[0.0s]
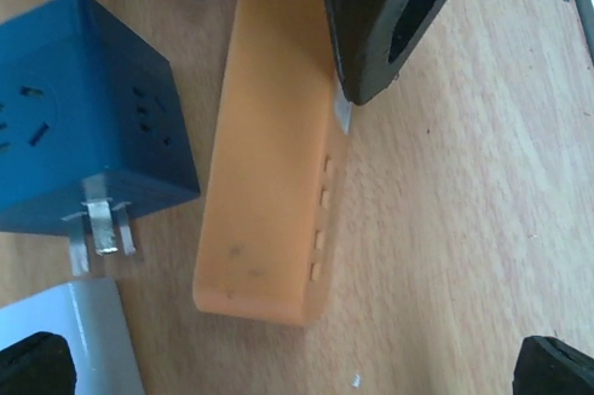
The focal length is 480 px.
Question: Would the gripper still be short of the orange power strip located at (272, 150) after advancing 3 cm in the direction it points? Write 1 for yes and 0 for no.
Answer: 1

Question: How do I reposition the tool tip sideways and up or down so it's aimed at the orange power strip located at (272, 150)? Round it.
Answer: 1 cm to the left, then 3 cm up

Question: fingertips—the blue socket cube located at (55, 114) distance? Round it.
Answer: 10 cm

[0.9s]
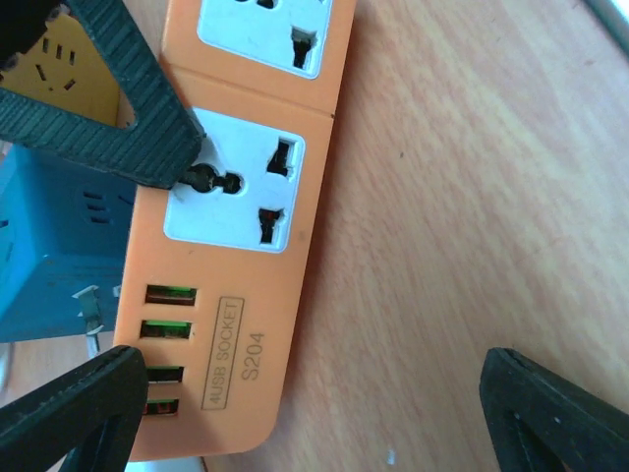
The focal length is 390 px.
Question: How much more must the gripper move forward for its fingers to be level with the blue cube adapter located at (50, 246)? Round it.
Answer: 4 cm

